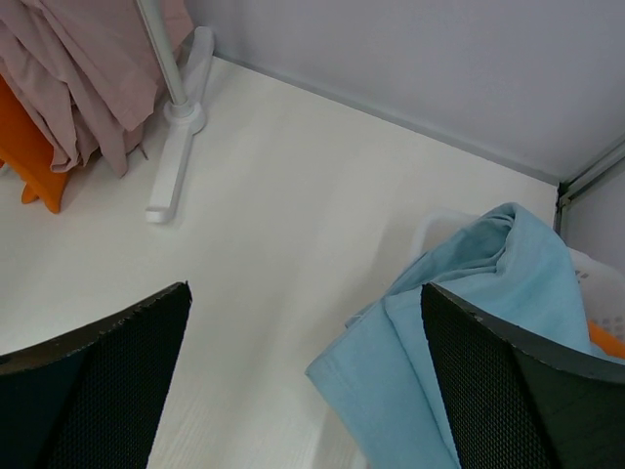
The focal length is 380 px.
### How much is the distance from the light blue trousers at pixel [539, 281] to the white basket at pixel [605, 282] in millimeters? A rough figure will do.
179mm.

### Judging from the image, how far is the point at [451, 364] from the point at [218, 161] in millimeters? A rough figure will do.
506mm.

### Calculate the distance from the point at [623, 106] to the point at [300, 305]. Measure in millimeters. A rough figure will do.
503mm.

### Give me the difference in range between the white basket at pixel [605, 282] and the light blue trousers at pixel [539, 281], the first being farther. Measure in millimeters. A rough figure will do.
109mm.

